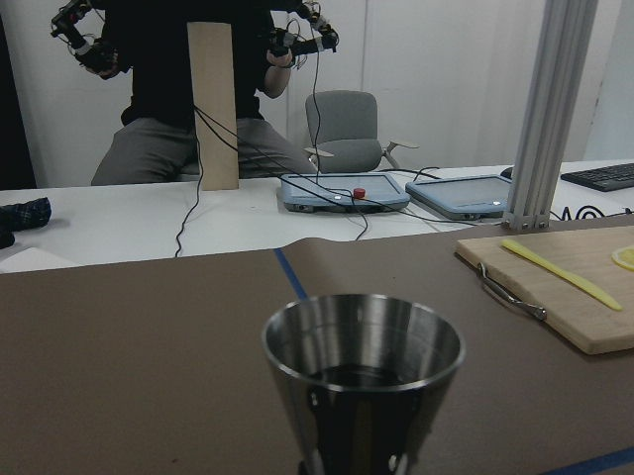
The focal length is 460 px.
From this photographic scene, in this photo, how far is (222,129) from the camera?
3.736 feet

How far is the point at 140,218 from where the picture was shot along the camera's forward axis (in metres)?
0.998

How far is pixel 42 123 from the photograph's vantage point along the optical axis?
82.41 inches

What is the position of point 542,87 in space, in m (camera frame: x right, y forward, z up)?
(0.305, 0.625, 0.208)

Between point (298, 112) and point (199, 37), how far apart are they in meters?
1.483

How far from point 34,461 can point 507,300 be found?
457 mm

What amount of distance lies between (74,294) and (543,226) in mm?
653

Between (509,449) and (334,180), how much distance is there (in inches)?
36.13

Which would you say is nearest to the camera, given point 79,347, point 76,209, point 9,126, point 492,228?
point 79,347

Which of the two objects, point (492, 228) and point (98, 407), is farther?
point (492, 228)

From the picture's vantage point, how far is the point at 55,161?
2.175 metres

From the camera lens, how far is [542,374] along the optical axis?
16.01 inches

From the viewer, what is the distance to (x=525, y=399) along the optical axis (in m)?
0.378

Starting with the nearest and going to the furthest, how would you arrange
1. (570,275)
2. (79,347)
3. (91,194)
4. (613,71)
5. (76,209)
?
1. (79,347)
2. (570,275)
3. (76,209)
4. (91,194)
5. (613,71)

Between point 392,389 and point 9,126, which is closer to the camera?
point 392,389

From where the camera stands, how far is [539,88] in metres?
0.628

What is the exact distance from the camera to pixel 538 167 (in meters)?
0.669

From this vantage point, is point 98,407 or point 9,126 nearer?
point 98,407

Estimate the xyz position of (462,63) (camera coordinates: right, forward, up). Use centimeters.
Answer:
(84.8, 270.4, 103.7)

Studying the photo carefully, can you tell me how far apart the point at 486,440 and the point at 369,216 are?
29.34 inches

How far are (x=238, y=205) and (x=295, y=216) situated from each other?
0.150 metres

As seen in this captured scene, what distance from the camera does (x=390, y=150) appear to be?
2.491 metres

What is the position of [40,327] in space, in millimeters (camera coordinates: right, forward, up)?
(-269, 445, -84)
